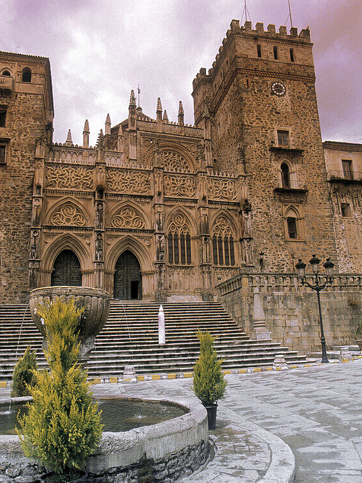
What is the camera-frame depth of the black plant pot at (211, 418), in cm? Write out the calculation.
Edge pixels: (211, 405), (214, 429)
Physical size across the line of sight ≈ 34.5 cm
Size in the image = √((214 − 211)² + (429 − 405)²) = 24 px
Focal length ≈ 390 px
Depth = focal length × physical size / size in the image = 390 × 34.5 / 24 = 560.6 cm
